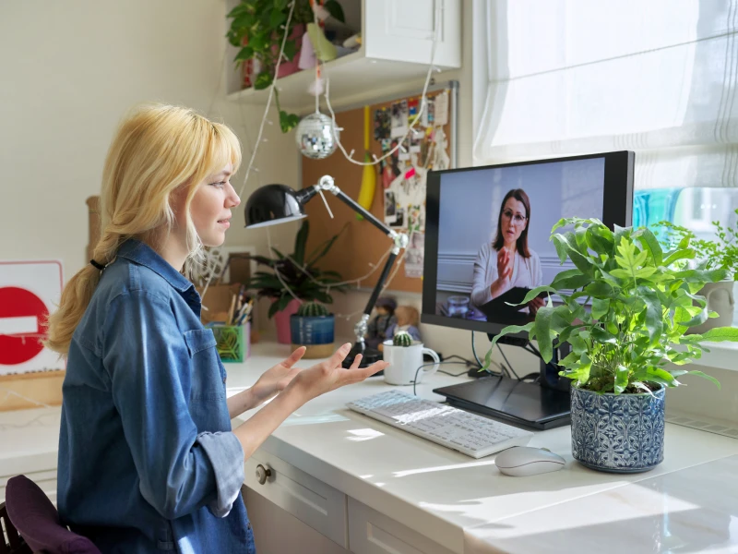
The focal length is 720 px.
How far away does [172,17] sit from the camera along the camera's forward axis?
227cm

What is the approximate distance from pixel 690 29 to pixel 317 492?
1.10m

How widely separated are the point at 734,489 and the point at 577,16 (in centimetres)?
106

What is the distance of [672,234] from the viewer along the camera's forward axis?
1380mm

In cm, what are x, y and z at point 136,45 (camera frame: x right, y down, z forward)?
(-72, -71, 221)

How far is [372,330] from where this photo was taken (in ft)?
6.72

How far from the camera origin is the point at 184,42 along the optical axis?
2.30m

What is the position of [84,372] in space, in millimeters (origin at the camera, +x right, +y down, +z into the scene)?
(-376, 126, 948)

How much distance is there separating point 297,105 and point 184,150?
1506 mm

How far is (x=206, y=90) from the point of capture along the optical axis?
236 cm

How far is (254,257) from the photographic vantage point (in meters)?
2.26

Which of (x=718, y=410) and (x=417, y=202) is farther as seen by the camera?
(x=417, y=202)

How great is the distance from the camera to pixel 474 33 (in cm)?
179

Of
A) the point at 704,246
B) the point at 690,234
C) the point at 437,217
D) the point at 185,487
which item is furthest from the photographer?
the point at 437,217

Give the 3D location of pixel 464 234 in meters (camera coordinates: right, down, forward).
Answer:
(0.20, -0.09, 1.52)

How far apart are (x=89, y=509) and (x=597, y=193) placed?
942 millimetres

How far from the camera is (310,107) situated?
2.44m

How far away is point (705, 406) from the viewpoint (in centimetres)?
135

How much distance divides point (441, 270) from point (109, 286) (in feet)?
2.67

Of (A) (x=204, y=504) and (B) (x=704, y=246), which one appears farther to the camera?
(B) (x=704, y=246)

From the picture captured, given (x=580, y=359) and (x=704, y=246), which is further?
(x=704, y=246)

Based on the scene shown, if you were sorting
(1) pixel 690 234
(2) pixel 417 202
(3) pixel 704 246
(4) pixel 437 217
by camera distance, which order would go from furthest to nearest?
1. (2) pixel 417 202
2. (4) pixel 437 217
3. (3) pixel 704 246
4. (1) pixel 690 234

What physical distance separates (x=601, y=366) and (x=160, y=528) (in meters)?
0.66
